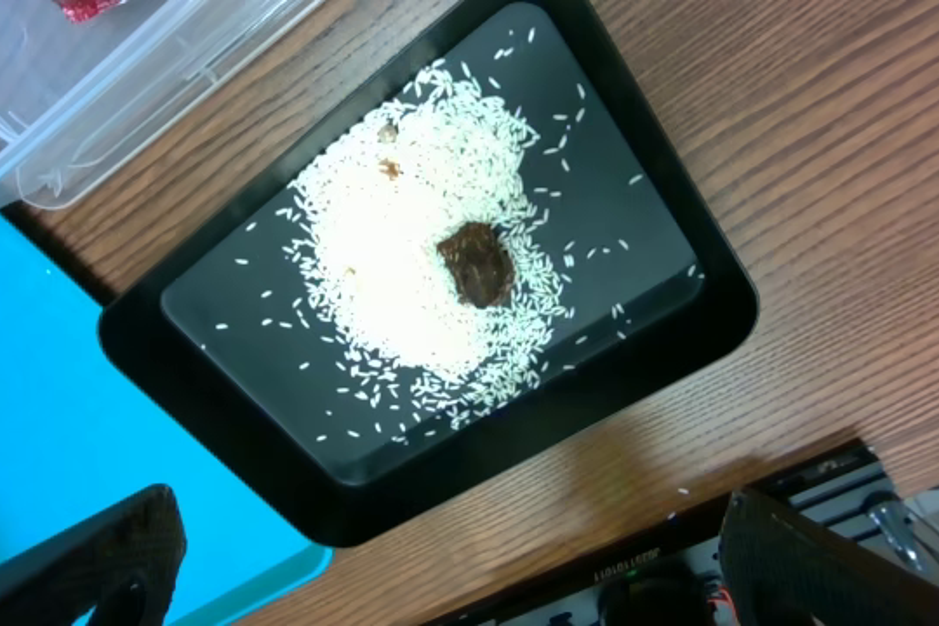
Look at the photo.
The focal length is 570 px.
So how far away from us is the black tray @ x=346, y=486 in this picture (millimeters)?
356 millimeters
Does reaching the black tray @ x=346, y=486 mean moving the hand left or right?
Left
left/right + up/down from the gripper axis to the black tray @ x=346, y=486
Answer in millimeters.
66 millimeters to the left; 178 millimeters down
